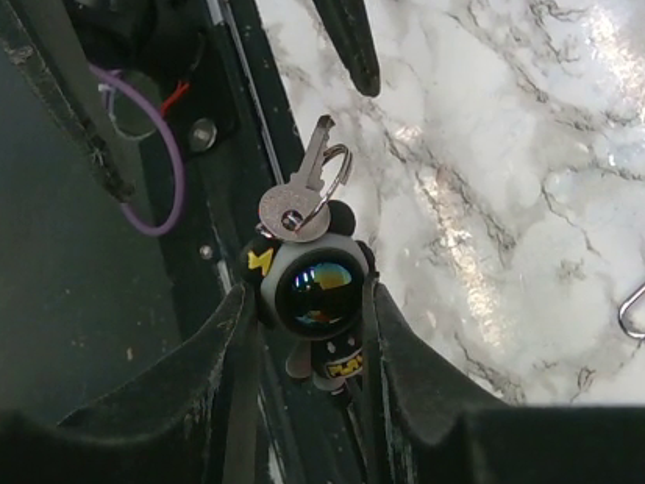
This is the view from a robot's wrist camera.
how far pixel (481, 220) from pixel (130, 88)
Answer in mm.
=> 338 millimetres
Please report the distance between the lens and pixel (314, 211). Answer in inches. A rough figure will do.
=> 5 inches
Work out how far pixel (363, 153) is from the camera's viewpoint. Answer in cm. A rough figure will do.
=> 45 centimetres
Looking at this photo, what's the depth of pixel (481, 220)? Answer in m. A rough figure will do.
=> 0.39 metres
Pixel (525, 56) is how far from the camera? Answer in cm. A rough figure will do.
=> 39 centimetres
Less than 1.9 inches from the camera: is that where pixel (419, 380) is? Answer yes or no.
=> No
